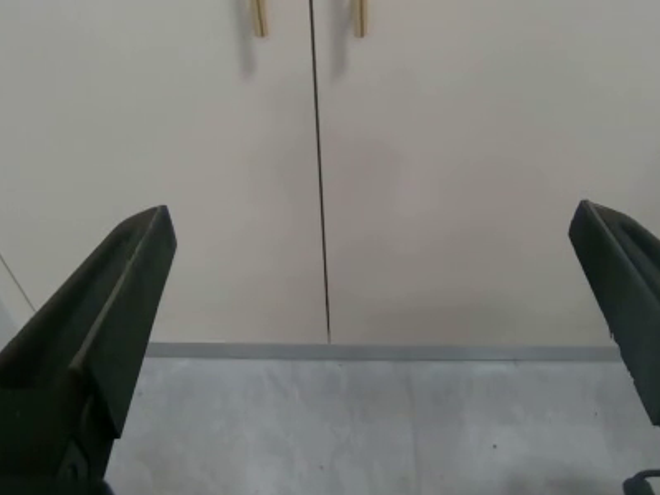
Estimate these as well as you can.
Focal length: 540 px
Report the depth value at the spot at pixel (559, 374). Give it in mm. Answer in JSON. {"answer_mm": 831}
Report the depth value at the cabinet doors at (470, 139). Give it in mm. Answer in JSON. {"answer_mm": 526}
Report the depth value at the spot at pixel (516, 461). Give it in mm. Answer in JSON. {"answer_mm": 739}
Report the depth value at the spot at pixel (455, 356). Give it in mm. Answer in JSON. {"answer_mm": 851}
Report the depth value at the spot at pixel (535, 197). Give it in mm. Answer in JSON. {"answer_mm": 572}
